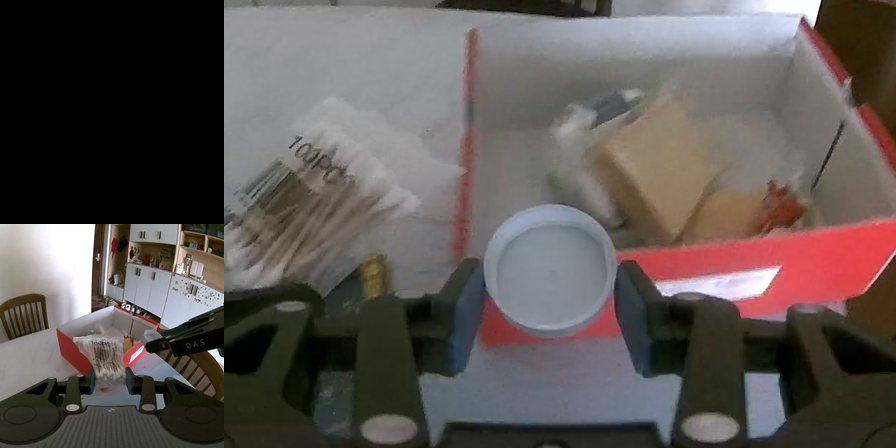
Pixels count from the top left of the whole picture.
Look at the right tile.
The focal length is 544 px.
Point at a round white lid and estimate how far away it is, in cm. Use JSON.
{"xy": [549, 266], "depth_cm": 14.5}
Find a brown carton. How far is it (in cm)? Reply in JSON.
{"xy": [658, 161], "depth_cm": 35.7}
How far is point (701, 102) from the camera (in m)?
0.47
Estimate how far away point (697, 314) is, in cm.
9.0
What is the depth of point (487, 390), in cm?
31.3
